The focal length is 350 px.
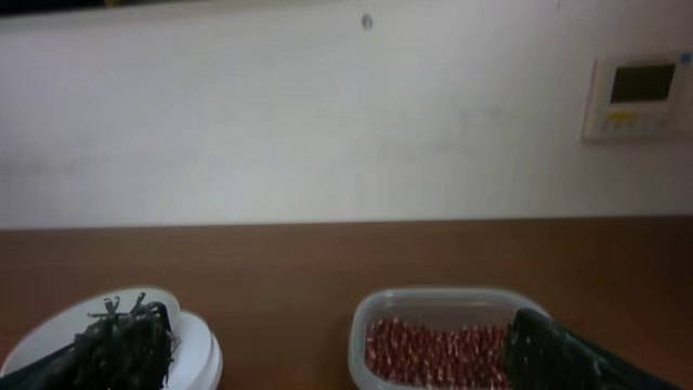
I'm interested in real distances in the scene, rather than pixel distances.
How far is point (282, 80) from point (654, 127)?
595mm

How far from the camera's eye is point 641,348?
340mm

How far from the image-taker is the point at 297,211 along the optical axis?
655mm

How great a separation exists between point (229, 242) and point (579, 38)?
25.23 inches

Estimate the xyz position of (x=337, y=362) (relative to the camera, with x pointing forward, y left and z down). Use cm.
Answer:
(34.7, 0.6, 16.7)

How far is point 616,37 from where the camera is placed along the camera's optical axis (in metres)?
0.514

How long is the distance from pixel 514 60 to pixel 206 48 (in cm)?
49.3

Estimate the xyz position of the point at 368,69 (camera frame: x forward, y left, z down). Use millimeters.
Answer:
(563, -40, -200)

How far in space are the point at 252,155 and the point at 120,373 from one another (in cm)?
57.5

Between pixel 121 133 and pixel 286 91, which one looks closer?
pixel 286 91

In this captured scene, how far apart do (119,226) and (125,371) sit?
73.8cm

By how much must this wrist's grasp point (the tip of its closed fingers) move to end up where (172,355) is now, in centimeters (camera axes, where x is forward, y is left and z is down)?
(21.9, 15.4, 11.1)

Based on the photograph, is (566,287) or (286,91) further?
(286,91)

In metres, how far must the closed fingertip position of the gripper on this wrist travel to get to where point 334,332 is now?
0.317

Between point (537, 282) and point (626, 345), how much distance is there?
11.4 centimetres

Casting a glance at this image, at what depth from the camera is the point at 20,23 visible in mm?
590

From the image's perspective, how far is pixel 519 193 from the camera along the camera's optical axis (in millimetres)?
606

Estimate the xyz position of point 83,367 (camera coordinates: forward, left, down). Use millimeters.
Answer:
(64, 48, 32)

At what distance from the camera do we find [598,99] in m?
0.537

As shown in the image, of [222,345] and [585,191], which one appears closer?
[222,345]

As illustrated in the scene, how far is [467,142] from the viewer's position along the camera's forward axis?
23.09 inches

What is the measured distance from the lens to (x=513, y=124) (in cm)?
56.9

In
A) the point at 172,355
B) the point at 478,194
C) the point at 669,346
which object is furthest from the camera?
the point at 478,194

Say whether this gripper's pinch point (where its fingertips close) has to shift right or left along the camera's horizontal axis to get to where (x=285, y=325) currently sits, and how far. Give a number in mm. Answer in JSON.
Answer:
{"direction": "left", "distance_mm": 67}

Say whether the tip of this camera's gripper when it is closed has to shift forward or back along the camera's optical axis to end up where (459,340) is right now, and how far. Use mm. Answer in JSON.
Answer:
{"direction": "forward", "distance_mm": 218}

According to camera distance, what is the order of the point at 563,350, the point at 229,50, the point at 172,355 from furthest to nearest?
the point at 229,50
the point at 172,355
the point at 563,350

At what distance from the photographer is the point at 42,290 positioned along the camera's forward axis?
50.0cm
